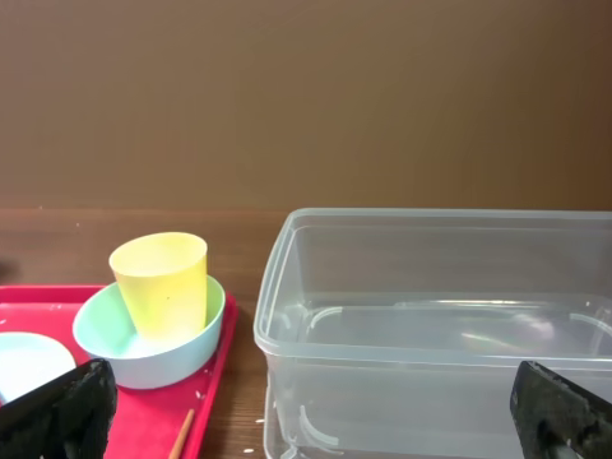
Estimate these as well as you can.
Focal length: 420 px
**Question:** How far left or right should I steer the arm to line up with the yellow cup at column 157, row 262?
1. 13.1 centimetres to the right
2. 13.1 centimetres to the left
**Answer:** 2

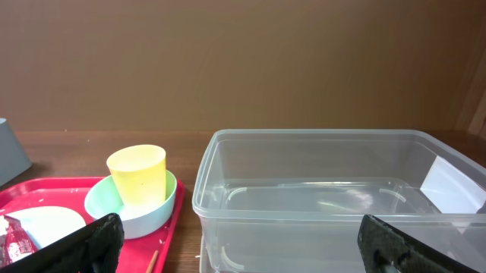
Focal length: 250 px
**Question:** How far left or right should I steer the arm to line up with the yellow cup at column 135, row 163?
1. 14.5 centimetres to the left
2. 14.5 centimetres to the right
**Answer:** 1

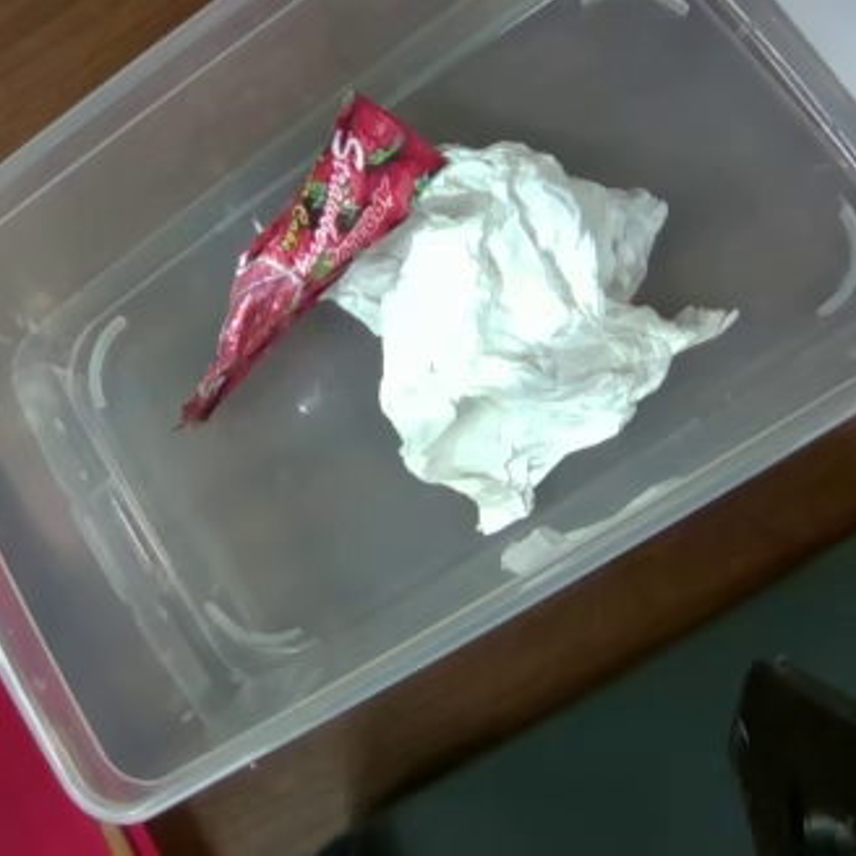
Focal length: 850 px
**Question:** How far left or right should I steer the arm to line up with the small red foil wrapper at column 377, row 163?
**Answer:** 1.6 centimetres to the right

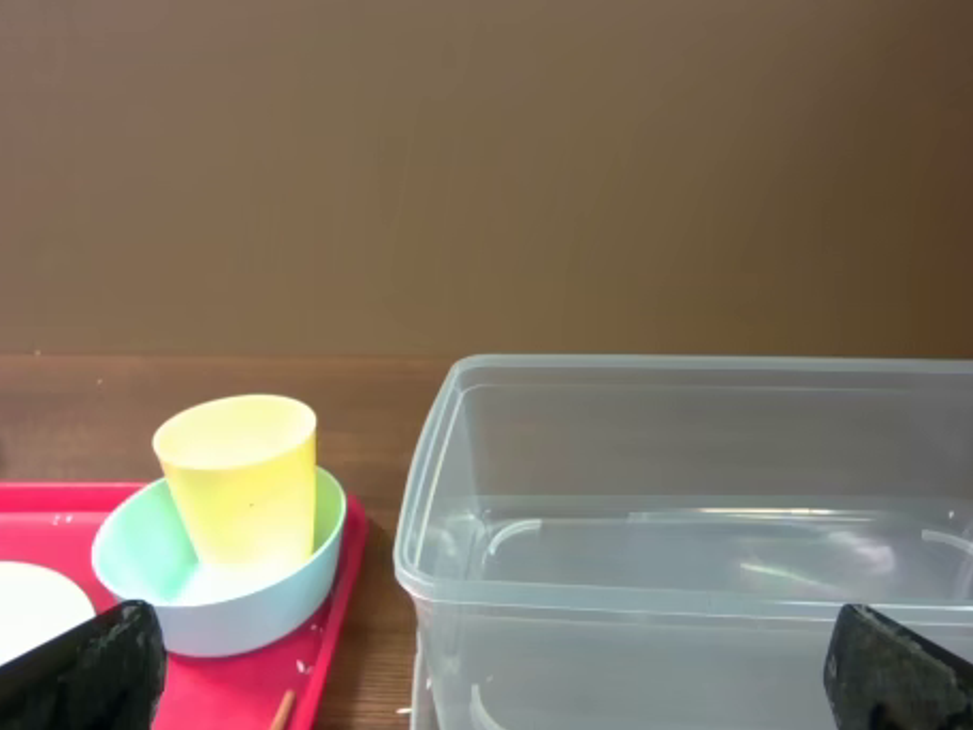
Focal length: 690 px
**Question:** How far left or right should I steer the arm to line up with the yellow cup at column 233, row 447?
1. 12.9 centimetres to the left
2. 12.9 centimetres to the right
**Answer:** 1

